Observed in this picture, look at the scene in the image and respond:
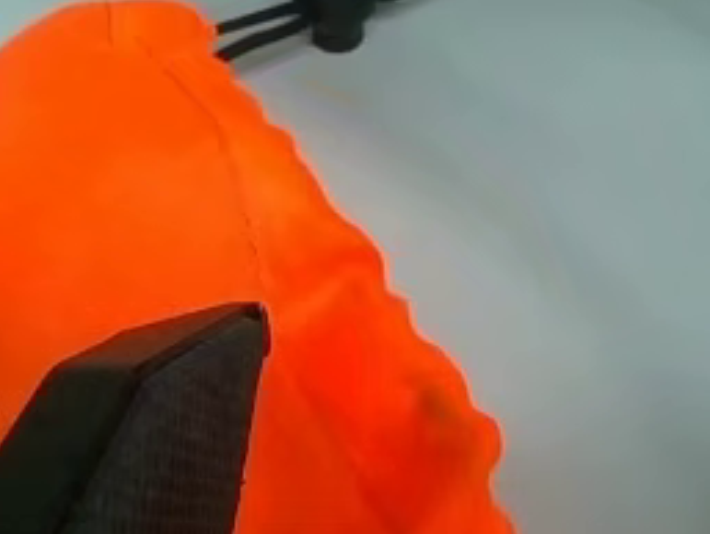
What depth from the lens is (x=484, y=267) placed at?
0.564 ft

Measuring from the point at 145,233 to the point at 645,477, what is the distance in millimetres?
72

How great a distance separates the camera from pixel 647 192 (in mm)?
183

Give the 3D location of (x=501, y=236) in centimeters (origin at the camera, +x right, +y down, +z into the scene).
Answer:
(2.4, -0.5, 17.7)

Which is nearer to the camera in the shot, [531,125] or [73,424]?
[73,424]

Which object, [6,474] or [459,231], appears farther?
[459,231]

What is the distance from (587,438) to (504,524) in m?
0.025

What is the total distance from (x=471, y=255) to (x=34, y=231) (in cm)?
6.7

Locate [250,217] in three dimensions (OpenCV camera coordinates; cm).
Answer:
(-1.3, -0.6, 14.3)

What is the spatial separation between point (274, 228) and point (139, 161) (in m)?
0.020

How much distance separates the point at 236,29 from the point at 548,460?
105 millimetres

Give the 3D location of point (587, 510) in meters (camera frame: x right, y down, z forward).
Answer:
(0.031, 0.032, 0.142)

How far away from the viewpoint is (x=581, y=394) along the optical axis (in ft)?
0.510

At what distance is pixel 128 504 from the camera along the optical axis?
75 millimetres

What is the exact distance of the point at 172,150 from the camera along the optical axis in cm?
15.0

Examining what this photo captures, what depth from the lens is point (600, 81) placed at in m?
0.203

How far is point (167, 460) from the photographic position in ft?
0.267

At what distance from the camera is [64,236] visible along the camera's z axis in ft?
0.450

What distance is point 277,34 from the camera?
0.209 meters

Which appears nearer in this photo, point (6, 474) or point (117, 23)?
point (6, 474)
